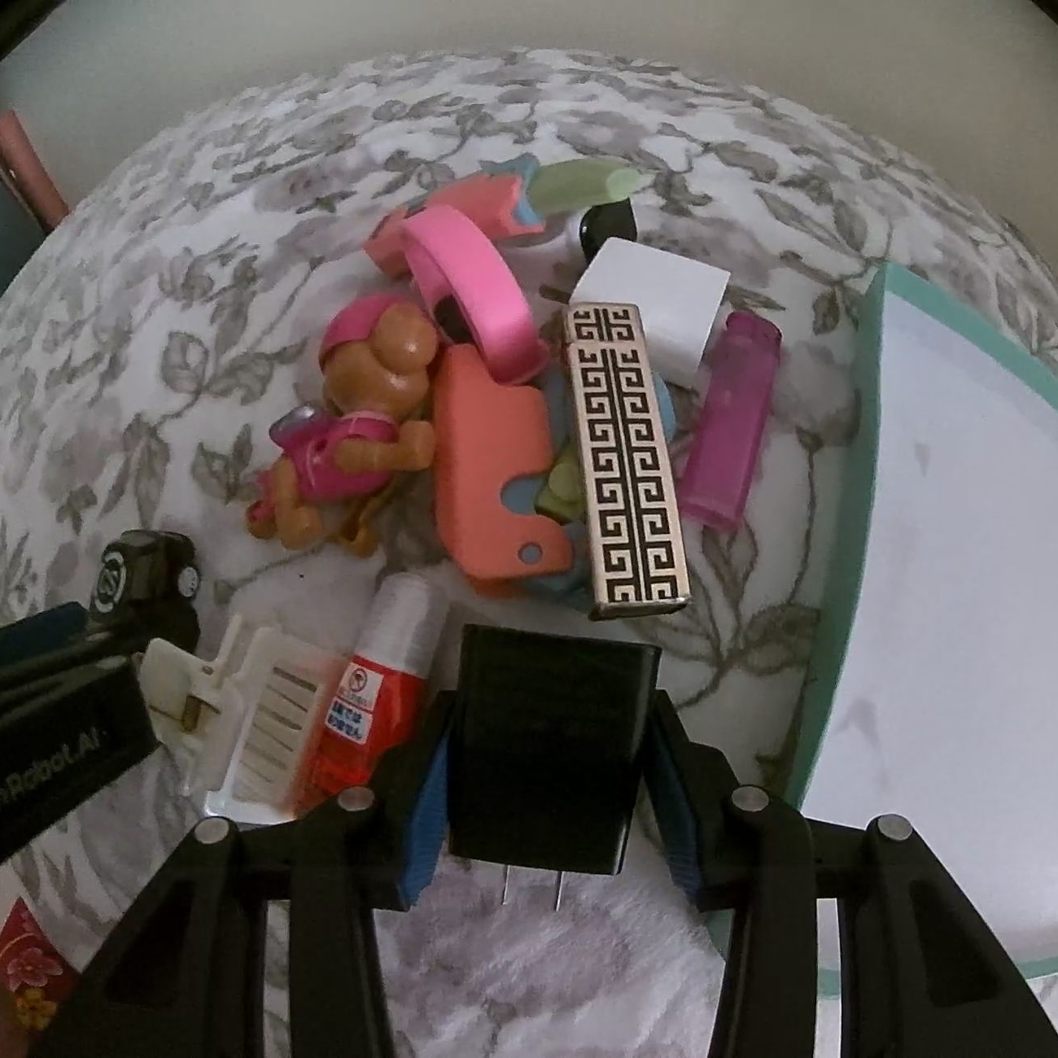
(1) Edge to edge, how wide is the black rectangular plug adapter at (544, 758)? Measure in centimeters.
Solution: About 3.9 centimeters, judging by the image.
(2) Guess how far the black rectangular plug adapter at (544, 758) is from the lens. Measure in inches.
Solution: Close to 3.8 inches.
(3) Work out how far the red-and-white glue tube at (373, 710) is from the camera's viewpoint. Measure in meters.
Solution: Depth: 0.105 meters.
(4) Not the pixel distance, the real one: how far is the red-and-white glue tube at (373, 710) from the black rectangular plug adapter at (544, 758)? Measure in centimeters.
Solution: Best guess: 4.0 centimeters.
